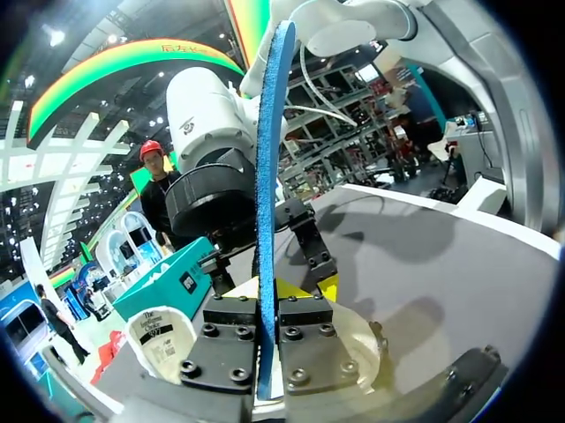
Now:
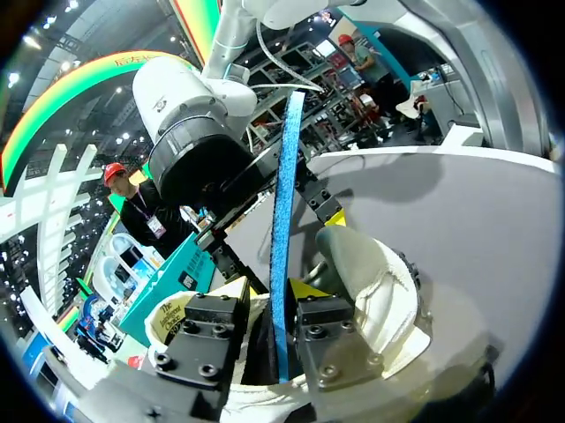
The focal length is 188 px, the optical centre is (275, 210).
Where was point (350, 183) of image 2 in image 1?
[363, 226]
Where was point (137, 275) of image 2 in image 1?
[141, 255]
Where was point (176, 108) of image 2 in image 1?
[201, 137]
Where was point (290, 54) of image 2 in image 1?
[334, 74]
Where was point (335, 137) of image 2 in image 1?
[363, 165]
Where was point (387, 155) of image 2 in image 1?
[406, 204]
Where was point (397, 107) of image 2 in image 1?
[429, 147]
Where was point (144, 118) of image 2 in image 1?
[171, 132]
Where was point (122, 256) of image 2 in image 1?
[131, 233]
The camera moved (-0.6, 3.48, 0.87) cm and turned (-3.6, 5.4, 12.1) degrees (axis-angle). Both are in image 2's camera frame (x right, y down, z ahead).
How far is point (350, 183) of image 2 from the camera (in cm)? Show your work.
Match in image 1: (363, 226)
Lens distortion: too large to triangulate
Depth ≈ 41.6 cm
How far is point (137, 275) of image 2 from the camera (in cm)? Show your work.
Match in image 1: (141, 255)
Lens distortion: too large to triangulate
Depth ≈ 410.6 cm
